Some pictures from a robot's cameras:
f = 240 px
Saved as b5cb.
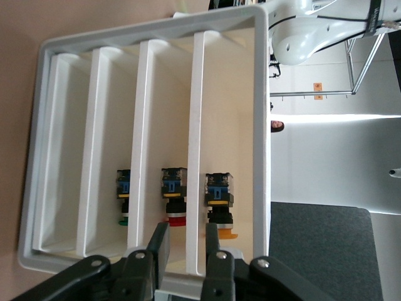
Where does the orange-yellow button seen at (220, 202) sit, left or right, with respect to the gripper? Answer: Going by the photo, right.
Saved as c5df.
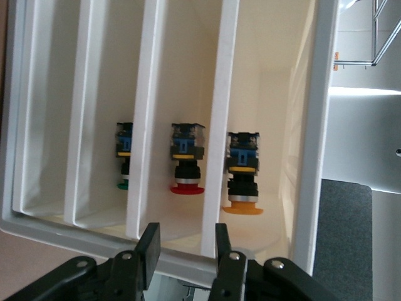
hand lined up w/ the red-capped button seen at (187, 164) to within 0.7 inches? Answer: no
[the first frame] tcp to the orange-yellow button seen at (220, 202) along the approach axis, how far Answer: Something like 4.7 inches.
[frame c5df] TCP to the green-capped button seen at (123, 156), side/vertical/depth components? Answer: 3.1 inches to the left, 1.9 inches up and 4.6 inches forward.
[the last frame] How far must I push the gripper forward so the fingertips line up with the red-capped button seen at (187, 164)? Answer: About 4.1 inches along the axis.
